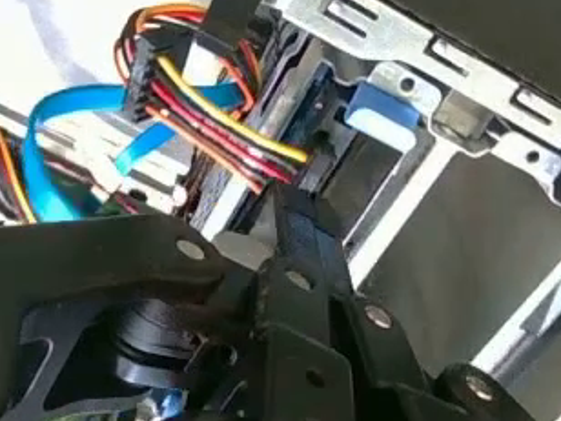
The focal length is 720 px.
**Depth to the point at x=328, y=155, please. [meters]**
Its depth is about 0.178 m.

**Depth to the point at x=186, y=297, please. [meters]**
Its depth is about 0.112 m.

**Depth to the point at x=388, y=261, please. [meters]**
Its depth is about 0.346 m.

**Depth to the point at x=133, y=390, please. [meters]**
Its depth is about 0.109 m.

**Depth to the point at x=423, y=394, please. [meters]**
Its depth is about 0.106 m.

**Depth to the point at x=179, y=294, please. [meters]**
Its depth is about 0.111 m.

